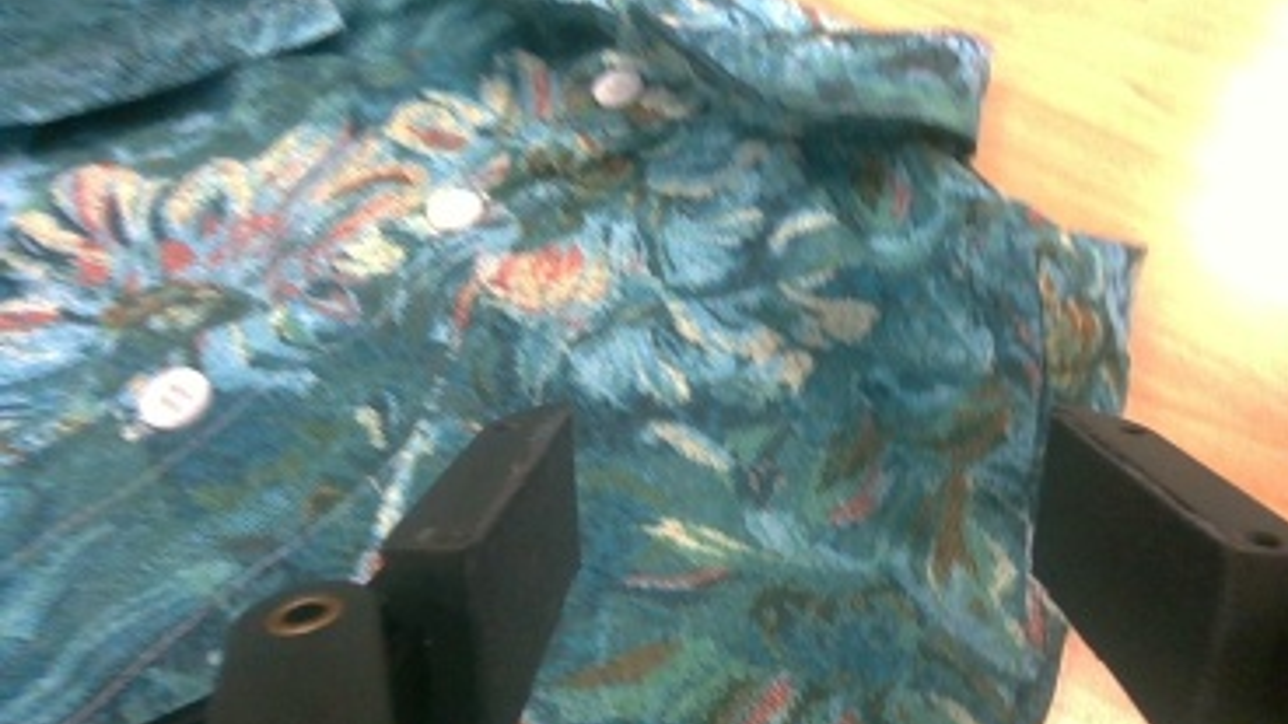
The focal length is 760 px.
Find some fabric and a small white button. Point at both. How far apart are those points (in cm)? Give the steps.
Fabric: pixel (743, 274), depth: about 16.8 cm
Small white button: pixel (176, 389), depth: about 15.1 cm
Offset in the image plane: about 11.6 cm
Depth offset = 16.8 - 15.1 = 1.7 cm
Distance = sqrt(offset in the image plane^2 + depth offset^2) = sqrt(11.6^2 + 1.7^2) = 11.7 cm
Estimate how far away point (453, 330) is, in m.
0.160
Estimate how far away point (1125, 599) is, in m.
0.077
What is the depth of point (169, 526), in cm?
13.4
